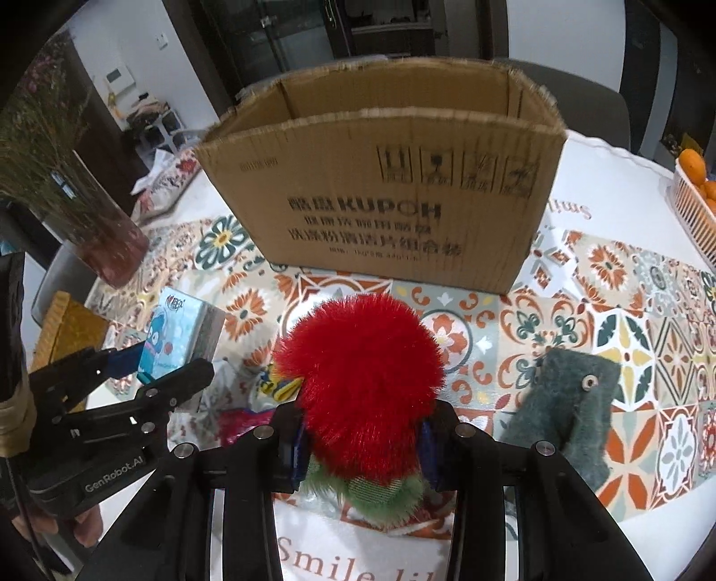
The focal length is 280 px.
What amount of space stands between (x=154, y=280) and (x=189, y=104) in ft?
5.313

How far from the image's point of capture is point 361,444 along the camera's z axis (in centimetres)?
8.2

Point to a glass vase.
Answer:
[89, 224]

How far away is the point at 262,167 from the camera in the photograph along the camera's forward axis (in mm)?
152

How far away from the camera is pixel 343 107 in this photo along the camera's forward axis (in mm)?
226

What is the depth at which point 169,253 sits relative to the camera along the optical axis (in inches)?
13.57

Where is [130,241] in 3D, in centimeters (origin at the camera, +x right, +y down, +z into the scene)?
(-38.7, -11.1, 33.0)

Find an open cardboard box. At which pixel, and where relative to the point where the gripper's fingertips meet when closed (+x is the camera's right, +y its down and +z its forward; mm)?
(385, 197), offset (13, -102, 24)

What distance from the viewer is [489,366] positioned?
0.617 feet

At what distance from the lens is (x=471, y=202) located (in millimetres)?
136

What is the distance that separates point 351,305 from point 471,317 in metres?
0.138

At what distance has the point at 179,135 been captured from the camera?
1183 mm

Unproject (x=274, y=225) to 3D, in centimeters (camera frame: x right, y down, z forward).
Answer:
(-7.0, -6.7, 20.8)

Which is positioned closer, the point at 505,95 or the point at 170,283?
the point at 505,95

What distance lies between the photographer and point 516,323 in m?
0.198

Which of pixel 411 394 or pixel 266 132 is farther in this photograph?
pixel 266 132

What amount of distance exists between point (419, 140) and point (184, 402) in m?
0.181

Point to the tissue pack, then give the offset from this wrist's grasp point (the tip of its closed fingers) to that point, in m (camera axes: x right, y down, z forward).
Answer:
(179, 330), offset (-0.108, -0.023, 0.007)

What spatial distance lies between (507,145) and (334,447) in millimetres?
143

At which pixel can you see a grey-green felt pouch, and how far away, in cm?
[568, 410], 13.4 cm

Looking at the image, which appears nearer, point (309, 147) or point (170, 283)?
point (309, 147)
